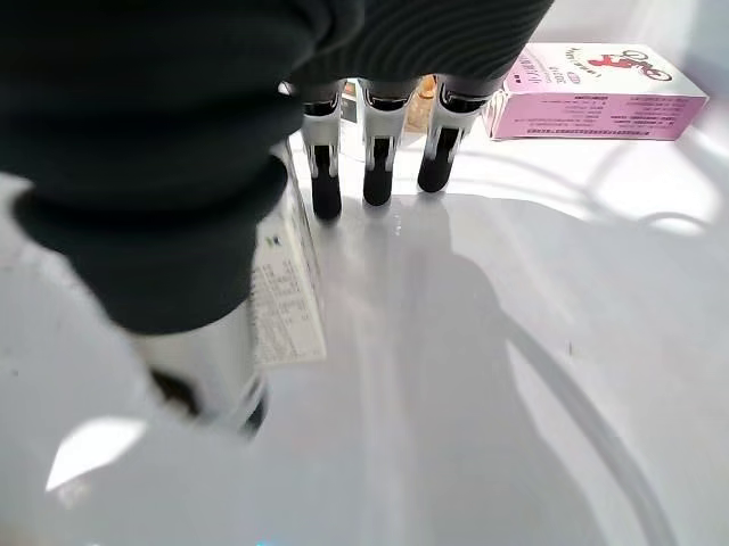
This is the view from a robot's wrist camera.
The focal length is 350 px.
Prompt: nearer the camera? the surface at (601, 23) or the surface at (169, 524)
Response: surface at (169, 524)

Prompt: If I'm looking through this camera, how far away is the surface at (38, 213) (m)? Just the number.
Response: 0.042

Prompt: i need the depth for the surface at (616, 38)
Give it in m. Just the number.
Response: 0.231

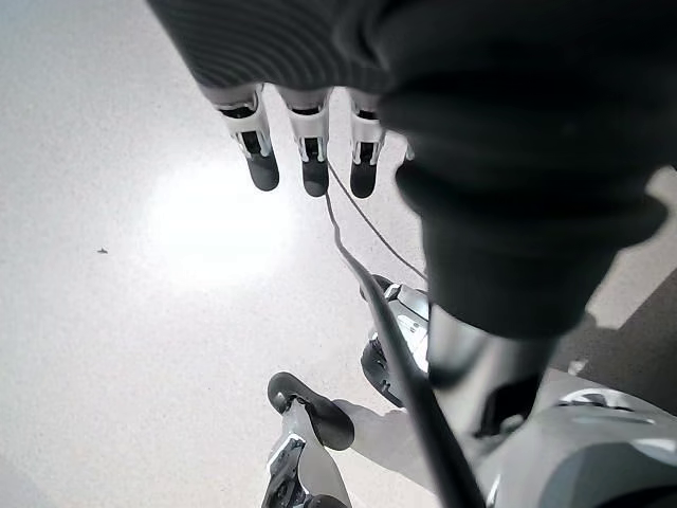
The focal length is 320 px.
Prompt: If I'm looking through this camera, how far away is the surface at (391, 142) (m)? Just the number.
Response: 0.680

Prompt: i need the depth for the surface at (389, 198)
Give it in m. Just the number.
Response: 0.675

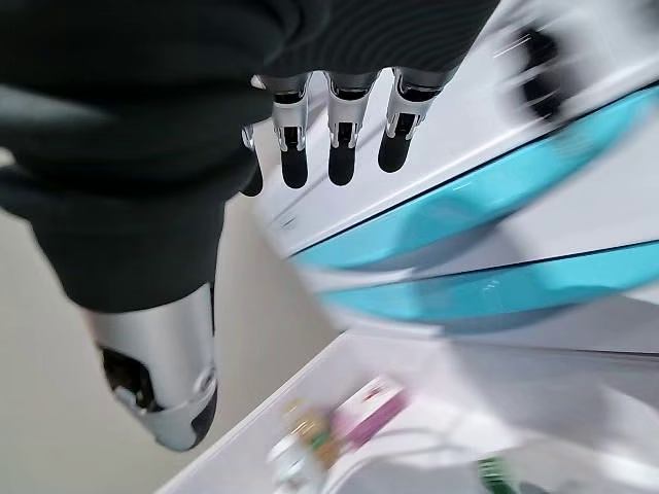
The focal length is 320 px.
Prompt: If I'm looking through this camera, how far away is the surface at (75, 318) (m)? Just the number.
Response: 0.628

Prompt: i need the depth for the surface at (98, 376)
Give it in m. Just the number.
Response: 0.631

